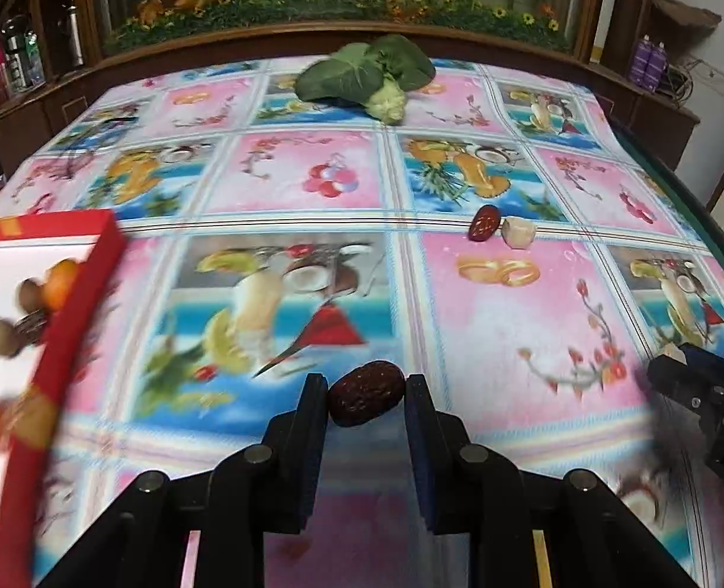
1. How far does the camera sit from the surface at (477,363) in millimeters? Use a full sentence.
The image puts the surface at (477,363) at a depth of 162 mm.
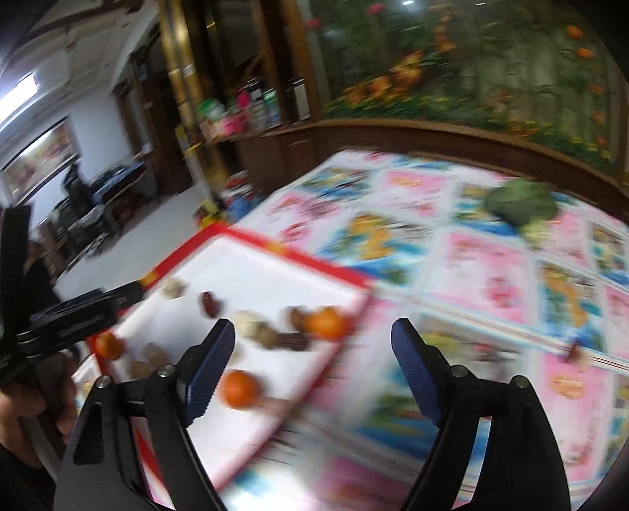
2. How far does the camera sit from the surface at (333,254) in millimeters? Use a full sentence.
The image puts the surface at (333,254) at a depth of 299 mm.
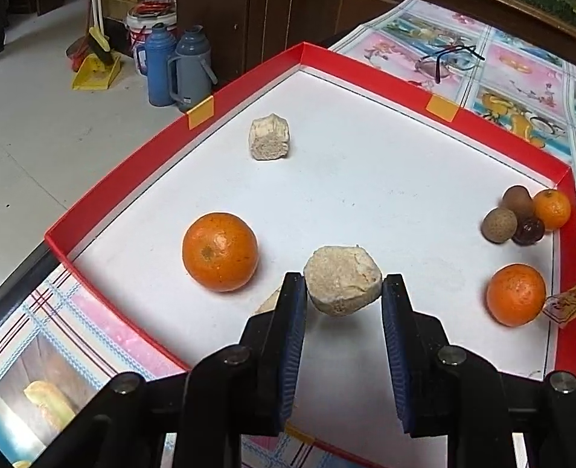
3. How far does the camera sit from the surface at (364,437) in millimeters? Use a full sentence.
The image puts the surface at (364,437) at a depth of 140 mm.
